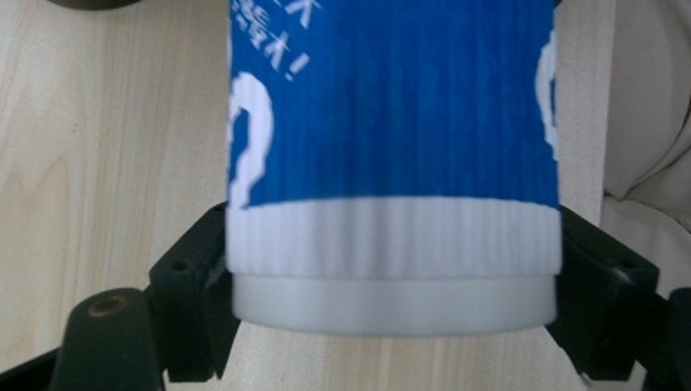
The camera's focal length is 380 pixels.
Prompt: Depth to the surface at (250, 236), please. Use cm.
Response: 6

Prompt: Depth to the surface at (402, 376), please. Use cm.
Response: 16

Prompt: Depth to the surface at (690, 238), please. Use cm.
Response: 23

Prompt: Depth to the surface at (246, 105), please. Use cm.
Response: 6

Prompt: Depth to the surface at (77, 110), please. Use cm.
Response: 17

